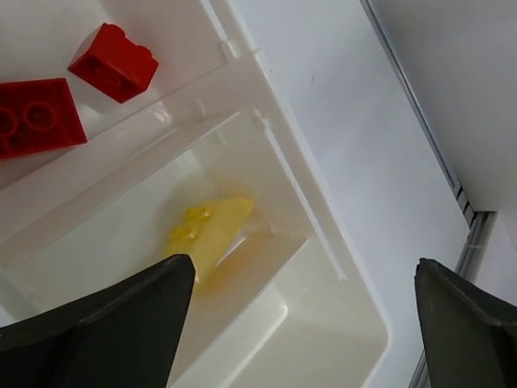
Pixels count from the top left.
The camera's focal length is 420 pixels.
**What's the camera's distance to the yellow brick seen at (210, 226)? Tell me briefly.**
That's 24.2 cm.

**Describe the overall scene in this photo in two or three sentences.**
A view from a gripper, with its dark fingers at the bottom, looks down at a pale plastic container with separate compartments. Toy bricks in red and yellow lie in different sections. The container rests near a plain light surface with a metallic strip along it.

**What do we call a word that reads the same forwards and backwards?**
A word that reads the same in both directions is called a palindrome.

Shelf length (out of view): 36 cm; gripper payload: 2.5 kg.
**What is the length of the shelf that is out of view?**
36 cm

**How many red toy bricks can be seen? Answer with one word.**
Two

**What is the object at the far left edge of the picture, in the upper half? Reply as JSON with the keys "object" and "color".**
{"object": "toy brick", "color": "red"}

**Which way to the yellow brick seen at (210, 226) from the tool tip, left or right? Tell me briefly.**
Pretty sure it's left.

